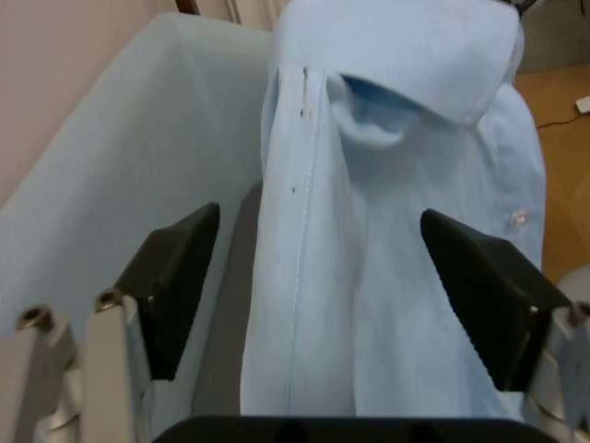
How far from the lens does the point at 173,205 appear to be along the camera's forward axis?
64.4 cm

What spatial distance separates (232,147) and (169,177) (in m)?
0.187

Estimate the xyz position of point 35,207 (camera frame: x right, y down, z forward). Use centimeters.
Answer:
(-37.9, -1.8, 43.4)

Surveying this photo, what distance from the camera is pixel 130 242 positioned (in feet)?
1.803

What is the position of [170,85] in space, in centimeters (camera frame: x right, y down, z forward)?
(-26.9, -22.6, 64.8)

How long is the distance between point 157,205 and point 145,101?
15.8 cm

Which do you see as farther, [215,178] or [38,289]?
[215,178]

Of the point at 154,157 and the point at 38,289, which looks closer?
the point at 38,289

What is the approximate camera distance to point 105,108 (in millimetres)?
538

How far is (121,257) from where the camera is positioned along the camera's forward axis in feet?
1.736

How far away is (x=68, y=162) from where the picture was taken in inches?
18.82

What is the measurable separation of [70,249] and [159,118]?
26.1 centimetres

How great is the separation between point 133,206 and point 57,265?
14.8cm

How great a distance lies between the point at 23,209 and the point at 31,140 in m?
0.096

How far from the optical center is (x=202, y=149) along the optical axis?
725mm

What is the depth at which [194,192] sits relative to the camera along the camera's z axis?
702 mm

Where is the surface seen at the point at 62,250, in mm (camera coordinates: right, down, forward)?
(-349, 31, 446)

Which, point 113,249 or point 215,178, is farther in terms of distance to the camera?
point 215,178

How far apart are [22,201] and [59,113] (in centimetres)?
14.2

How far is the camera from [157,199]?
0.609m

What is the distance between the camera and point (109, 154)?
0.524 meters
